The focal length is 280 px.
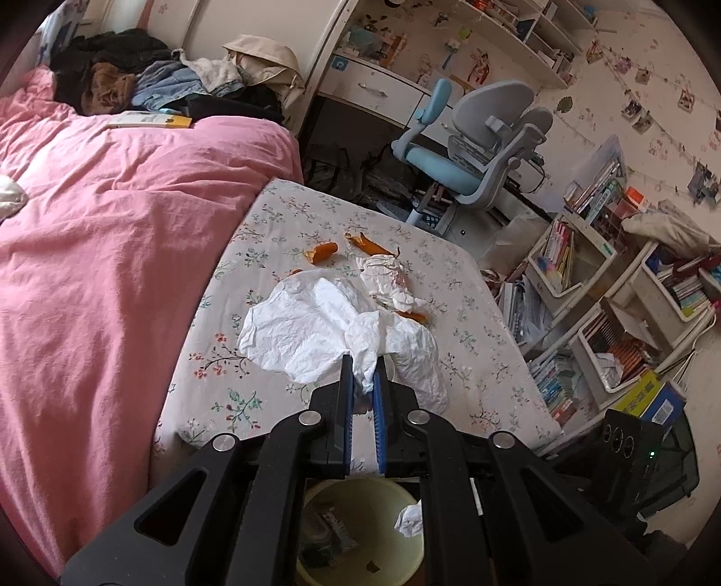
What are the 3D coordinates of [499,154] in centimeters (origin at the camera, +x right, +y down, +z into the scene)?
(46.9, -46.3, 75.6)

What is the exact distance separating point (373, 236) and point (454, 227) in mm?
981

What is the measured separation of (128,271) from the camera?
201 millimetres

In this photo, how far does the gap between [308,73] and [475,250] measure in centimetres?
103.7

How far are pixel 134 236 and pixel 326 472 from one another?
0.970ft

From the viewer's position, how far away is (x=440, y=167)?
858 mm

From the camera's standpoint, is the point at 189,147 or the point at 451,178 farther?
the point at 451,178

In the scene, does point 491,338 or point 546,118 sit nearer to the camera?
point 491,338

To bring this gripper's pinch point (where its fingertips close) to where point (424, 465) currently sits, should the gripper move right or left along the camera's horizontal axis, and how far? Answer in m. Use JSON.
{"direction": "right", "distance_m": 0.018}

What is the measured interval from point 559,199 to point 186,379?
1.613 meters

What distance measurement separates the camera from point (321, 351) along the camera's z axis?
0.125m

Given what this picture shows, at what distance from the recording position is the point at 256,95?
748 mm

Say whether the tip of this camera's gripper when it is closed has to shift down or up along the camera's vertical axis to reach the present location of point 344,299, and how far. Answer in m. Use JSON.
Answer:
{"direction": "up", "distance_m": 0.032}

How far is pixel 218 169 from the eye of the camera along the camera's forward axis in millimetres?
385

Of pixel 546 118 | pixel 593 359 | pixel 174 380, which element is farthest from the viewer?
pixel 546 118

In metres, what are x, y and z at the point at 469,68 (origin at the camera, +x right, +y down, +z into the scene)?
(0.682, -1.387, 1.188)

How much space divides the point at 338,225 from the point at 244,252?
202mm

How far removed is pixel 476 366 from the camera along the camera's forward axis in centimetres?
37.4

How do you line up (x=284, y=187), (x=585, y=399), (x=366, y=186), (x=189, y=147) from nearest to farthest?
1. (x=189, y=147)
2. (x=284, y=187)
3. (x=585, y=399)
4. (x=366, y=186)

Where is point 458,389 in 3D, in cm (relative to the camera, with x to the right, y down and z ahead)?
(12.9, 12.4, 32.8)

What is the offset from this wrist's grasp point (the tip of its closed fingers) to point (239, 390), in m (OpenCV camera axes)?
(-0.103, 0.049, 0.085)

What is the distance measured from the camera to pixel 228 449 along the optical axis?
6.0 centimetres

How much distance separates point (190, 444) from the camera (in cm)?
17.0

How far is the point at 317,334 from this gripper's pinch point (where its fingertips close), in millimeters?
25

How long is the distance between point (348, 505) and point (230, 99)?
107.4 cm

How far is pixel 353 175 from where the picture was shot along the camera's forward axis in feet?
4.900

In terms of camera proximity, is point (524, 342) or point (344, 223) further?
point (524, 342)
